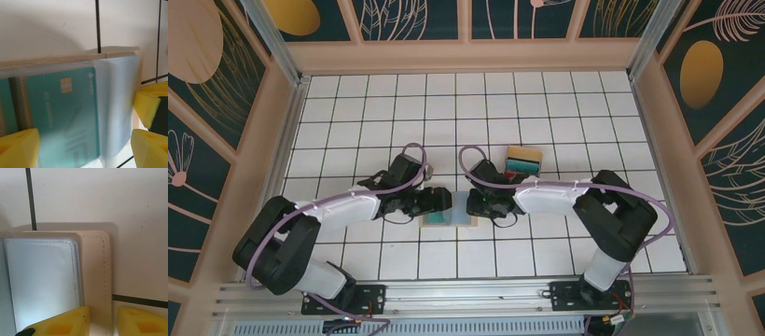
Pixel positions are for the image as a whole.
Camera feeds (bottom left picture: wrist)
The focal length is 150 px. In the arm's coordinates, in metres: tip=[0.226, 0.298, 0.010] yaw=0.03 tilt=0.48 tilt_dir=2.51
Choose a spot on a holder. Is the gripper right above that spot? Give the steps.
Holder: at (94, 275)
Going straight down, the gripper lands at: (104, 312)
Gap right in the image ≈ -0.004 m
Gap up in the image ≈ 0.025 m
Image right, in the arm's axes = (cos(yaw), sin(yaw)) = (cos(0.03), sin(0.03)) = (1.000, 0.030)
Image up, in the arm's axes = (-sin(yaw), cos(yaw)) = (-0.030, 1.000)
Move = gap right · image right + gap up · image up = -0.004 · (1.000, 0.030) + 0.025 · (-0.030, 1.000) = (-0.005, 0.025) m
Goal = tip + move = (0.226, 0.298) + (-0.005, 0.025) = (0.221, 0.323) m
Distance to move = √((-0.005)² + 0.025²) = 0.025 m
Lined up (within 0.02 m)? 0.025 ≥ 0.02, so no
